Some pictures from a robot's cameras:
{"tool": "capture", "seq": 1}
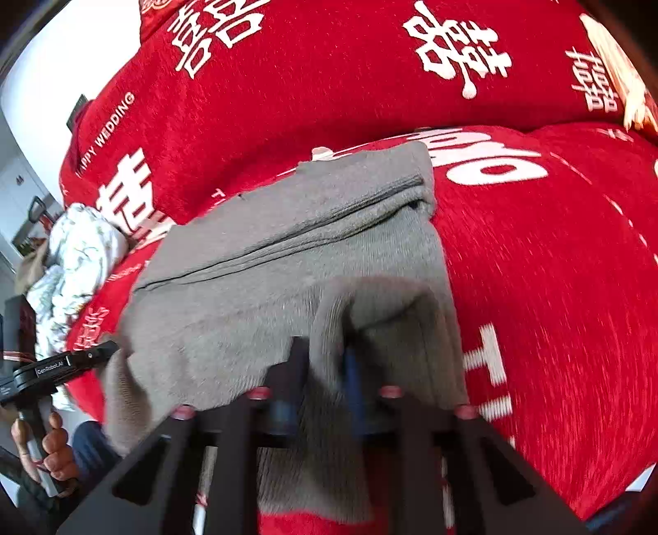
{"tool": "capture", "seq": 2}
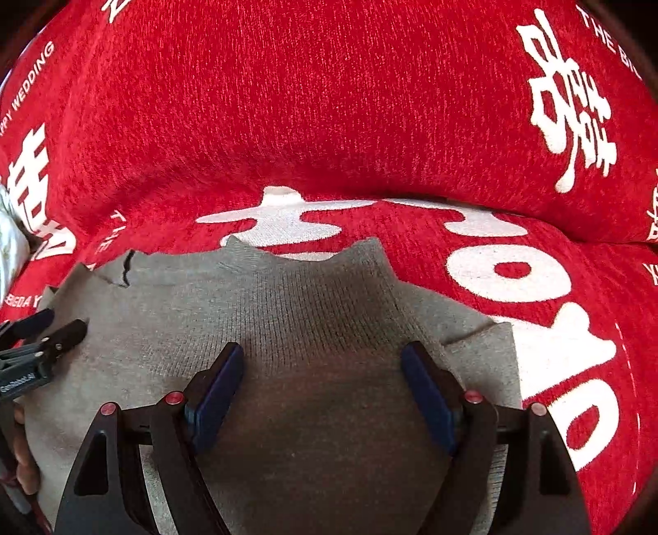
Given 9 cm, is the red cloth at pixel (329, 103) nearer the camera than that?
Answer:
No
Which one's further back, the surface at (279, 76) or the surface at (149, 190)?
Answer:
The surface at (149, 190) is farther.
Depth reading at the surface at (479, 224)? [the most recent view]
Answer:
Somewhere near 20.4 cm.
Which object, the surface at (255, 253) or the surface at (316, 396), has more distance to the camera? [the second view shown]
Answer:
The surface at (255, 253) is further away.
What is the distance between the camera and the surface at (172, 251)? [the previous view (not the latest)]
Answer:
Roughly 31.9 cm.
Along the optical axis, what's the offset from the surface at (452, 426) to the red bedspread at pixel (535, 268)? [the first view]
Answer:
The red bedspread at pixel (535, 268) sits 5.7 cm further back.
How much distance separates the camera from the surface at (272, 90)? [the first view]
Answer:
Roughly 33.8 cm.
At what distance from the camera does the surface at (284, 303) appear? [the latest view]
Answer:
The depth is 13.6 cm.
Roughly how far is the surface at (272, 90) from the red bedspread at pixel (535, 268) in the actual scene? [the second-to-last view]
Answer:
I'd say 44.4 cm.
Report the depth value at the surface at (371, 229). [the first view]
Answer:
The surface at (371, 229) sits about 18.8 cm away.
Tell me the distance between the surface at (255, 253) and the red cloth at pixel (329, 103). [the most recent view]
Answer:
About 11.7 cm.
